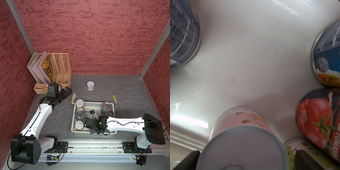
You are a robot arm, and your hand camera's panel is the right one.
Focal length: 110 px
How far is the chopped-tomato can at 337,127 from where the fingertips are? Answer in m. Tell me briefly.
Straight-line range from the fingertips to the chopped-tomato can at 337,127: 0.082 metres.

